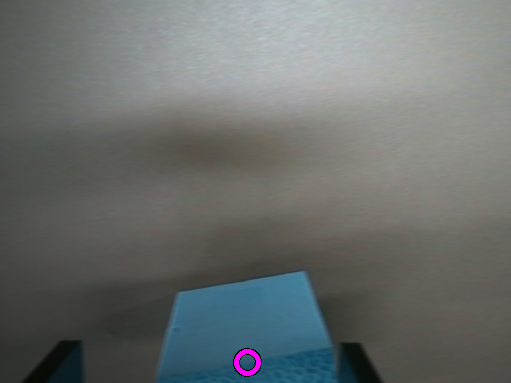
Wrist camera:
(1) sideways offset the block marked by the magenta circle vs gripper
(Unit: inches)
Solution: 0.5 inches right
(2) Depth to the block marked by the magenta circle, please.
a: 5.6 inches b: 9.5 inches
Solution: a
